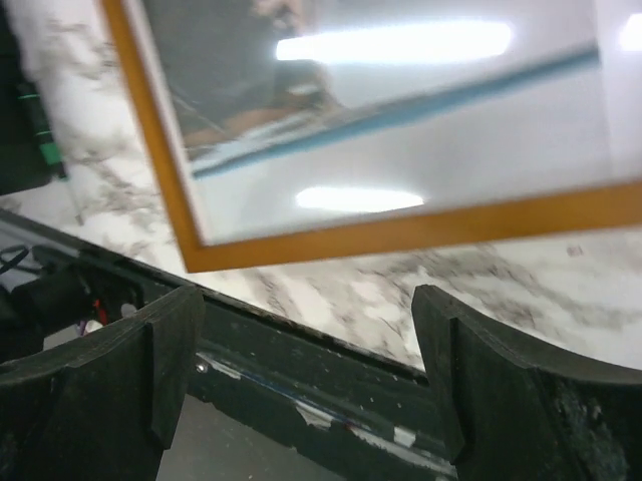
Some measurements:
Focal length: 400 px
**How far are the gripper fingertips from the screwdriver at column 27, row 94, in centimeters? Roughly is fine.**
Roughly 40 cm.

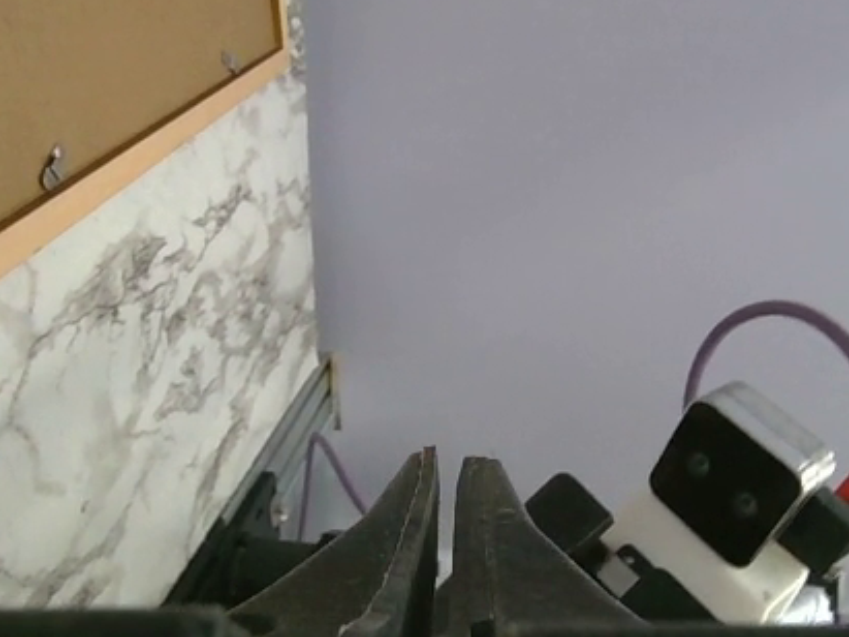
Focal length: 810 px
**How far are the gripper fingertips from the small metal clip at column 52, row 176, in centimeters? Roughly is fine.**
Roughly 26 cm.

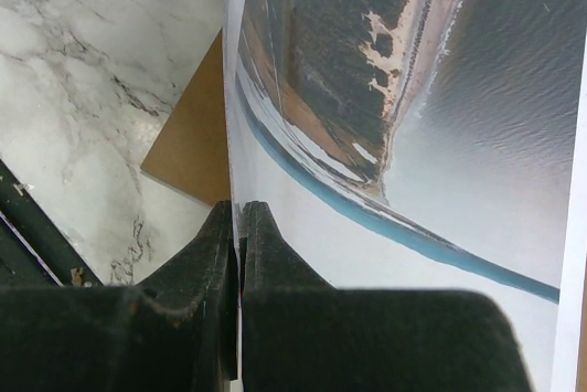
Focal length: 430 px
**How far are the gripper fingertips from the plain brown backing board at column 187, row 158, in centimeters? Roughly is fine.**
Roughly 8 cm.

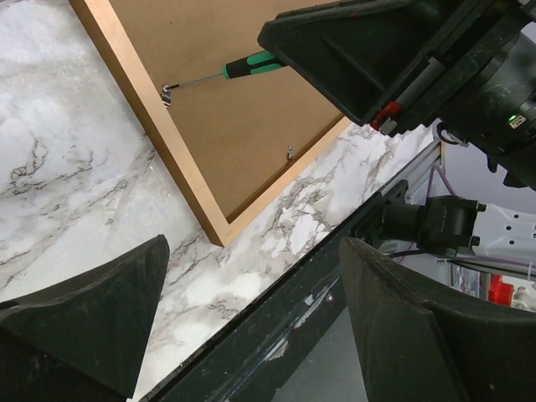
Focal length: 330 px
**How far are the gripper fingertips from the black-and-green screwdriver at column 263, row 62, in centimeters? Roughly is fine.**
Roughly 12 cm.

